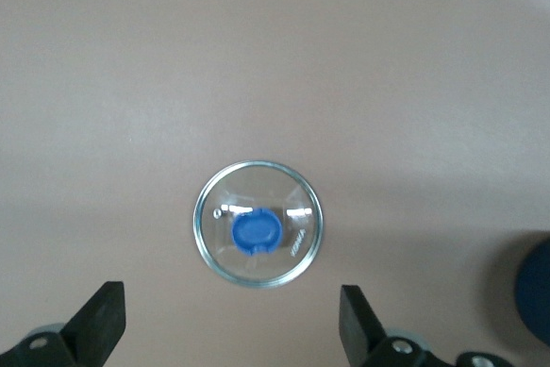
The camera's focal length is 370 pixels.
Input: Along the gripper's pointing direction, how far is the fingertip plane from the lid?
[1] 20.0 inches
[2] 10.9 inches
[3] 5.9 inches
[4] 3.2 inches
Output: [2] 10.9 inches
Input: side-to-side offset of the lid from fingertips
(Unit: inches)
Output: Right 0.5 inches
